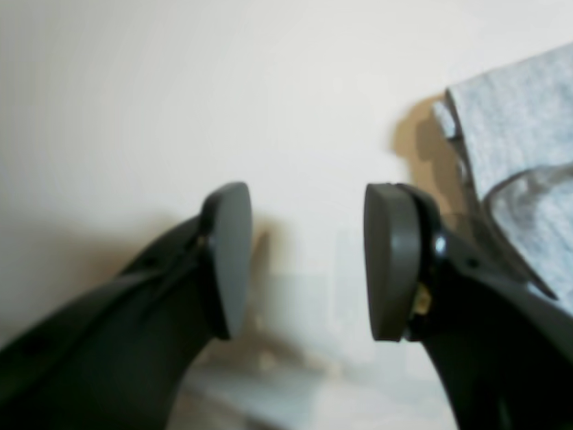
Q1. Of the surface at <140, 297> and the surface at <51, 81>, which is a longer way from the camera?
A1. the surface at <51, 81>

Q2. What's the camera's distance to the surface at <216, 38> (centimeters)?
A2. 20 centimeters

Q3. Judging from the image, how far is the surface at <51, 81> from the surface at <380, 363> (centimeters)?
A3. 26 centimeters

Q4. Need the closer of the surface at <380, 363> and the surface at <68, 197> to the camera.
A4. the surface at <380, 363>

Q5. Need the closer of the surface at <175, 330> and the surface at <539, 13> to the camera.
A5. the surface at <175, 330>

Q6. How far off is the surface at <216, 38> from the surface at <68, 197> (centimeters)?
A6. 15 centimeters

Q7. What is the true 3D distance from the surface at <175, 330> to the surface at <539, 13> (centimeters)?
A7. 17 centimeters

